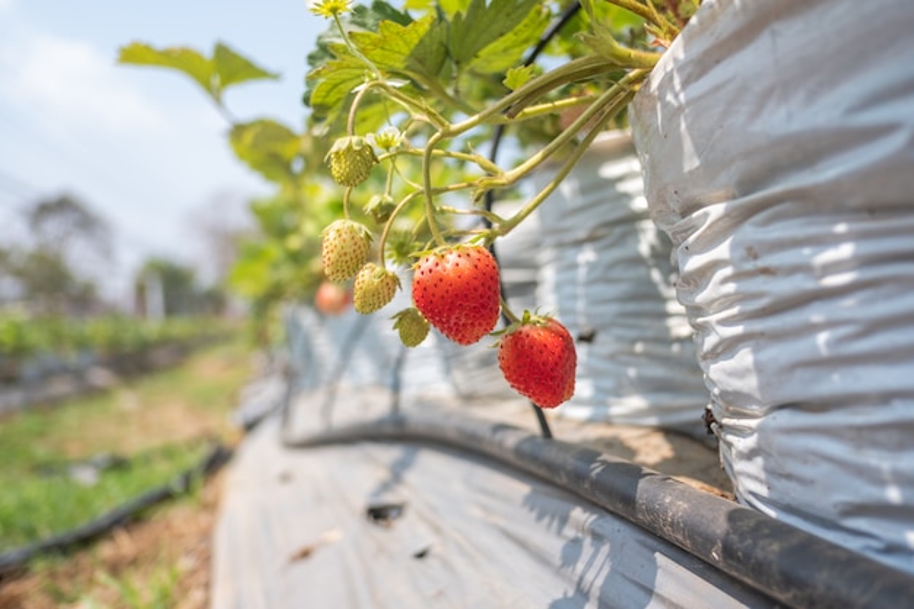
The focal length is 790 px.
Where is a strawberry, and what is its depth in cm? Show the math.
Position in the image: (459, 291)
Endpoints: (444, 247), (475, 341)
Span in the image = √((475 - 444)² + (341 - 247)²) = 99 px
Actual span ≈ 3.7 cm
Depth = focal length × actual span / span in the image = 790 × 3.7 / 99 = 29.5 cm
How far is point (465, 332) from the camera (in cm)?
30.7
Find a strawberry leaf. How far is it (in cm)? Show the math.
Position in the image: (174, 63)
Endpoints: (121, 47), (215, 75)
Span in the image = √((215 - 121)² + (75 - 47)²) = 98 px
Actual span ≈ 6.1 cm
Depth = focal length × actual span / span in the image = 790 × 6.1 / 98 = 49.2 cm
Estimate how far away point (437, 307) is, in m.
0.301
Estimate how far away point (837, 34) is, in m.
0.231
